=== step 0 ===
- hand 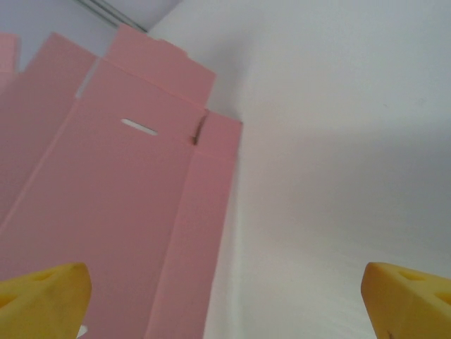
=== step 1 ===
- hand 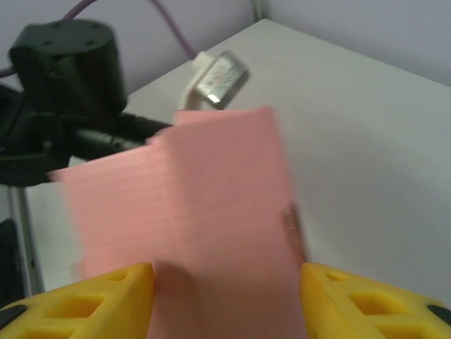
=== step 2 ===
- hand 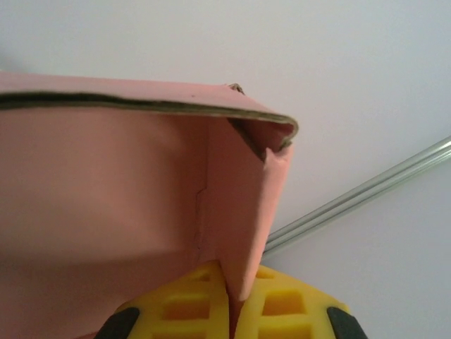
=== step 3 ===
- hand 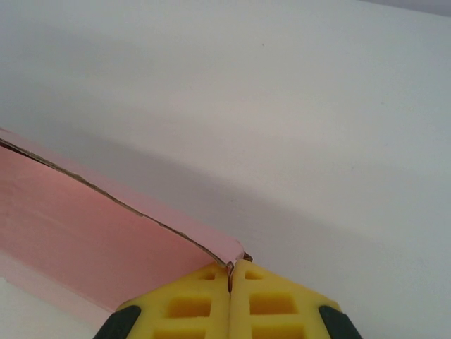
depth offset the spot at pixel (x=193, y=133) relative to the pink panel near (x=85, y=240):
6.1 cm
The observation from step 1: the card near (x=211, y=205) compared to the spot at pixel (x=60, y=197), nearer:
the card near (x=211, y=205)
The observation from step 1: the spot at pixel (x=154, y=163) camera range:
9.8 cm
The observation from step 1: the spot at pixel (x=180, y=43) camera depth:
70.8 cm
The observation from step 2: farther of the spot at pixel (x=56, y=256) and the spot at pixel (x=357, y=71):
the spot at pixel (x=357, y=71)
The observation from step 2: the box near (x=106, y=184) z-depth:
9.8 cm
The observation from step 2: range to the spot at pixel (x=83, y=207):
9.8 cm
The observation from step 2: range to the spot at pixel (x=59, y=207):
9.6 cm
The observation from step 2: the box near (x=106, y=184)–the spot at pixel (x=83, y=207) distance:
1.2 cm
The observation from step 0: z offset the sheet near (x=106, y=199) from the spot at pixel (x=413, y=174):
5.7 cm
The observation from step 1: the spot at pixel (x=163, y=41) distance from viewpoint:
68.2 cm
